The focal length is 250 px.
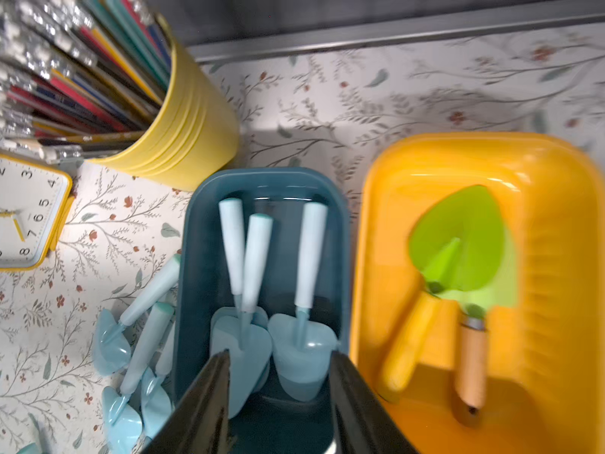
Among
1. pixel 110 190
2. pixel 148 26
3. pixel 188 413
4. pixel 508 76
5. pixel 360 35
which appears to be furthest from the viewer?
pixel 110 190

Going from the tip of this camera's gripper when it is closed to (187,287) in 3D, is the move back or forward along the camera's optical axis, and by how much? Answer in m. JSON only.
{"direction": "forward", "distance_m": 0.151}

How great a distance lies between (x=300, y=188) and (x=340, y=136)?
0.261 feet

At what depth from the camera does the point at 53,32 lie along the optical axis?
0.136 m

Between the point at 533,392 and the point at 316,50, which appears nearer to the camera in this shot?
the point at 533,392

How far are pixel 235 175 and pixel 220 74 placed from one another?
0.175m

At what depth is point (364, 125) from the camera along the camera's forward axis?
29.2 cm

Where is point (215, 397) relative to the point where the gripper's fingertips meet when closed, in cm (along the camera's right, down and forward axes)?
(-1.7, -0.5, -2.6)

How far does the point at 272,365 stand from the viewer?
0.281 meters

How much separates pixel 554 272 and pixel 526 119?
138 millimetres

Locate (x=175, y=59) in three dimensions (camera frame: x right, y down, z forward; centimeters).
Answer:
(-8.4, -10.2, 15.9)

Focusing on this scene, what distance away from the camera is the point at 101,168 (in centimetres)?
35.1

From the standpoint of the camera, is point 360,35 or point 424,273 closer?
point 424,273

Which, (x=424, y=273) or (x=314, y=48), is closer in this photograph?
(x=424, y=273)

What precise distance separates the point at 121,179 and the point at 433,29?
433 millimetres

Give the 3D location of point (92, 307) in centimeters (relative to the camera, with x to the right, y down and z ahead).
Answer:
(-29.3, 10.4, 33.4)

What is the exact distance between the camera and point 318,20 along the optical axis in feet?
1.084

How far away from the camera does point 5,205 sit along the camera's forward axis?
288 mm

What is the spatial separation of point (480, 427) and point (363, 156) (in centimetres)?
26.0

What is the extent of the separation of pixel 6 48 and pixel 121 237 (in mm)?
247

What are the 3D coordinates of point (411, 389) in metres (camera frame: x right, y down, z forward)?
(0.105, 0.147, 0.258)

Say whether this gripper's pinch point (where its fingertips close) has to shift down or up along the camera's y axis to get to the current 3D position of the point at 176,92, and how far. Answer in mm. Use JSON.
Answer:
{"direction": "up", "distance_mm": 133}

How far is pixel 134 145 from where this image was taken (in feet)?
0.525

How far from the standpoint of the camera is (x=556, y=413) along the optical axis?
0.223 m

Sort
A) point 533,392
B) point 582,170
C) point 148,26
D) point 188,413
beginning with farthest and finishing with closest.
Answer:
point 533,392, point 582,170, point 148,26, point 188,413

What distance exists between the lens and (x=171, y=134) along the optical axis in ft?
0.566

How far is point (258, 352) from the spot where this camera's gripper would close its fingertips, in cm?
19.3
